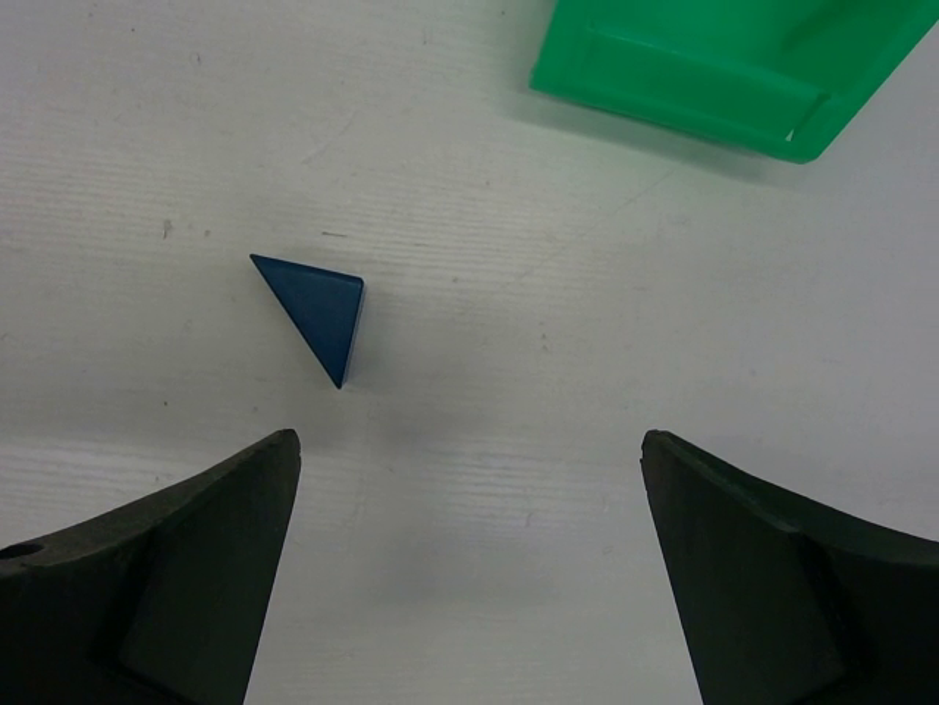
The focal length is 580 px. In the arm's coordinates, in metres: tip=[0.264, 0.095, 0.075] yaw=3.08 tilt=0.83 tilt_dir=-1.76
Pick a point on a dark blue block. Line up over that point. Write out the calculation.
Dark blue block: pixel (320, 300)
Spot straight below the gripper: (448, 392)
Offset right in the picture ≈ -0.047 m
Offset up in the picture ≈ 0.036 m
Picture right, in the arm's axes = (cos(yaw), sin(yaw)) = (cos(3.08), sin(3.08)) = (-0.998, 0.062)
Picture up, in the arm's axes = (-sin(yaw), cos(yaw)) = (-0.062, -0.998)
Move = offset right × picture right + offset up × picture up = -0.047 × (-0.998, 0.062) + 0.036 × (-0.062, -0.998) = (0.045, -0.039) m
Target = tip + move = (0.264, 0.095) + (0.045, -0.039) = (0.309, 0.056) m
Distance to move = √(0.045² + (-0.039)²) = 0.060 m
Already lined up (within 0.02 m)? 0.060 ≥ 0.02, so no
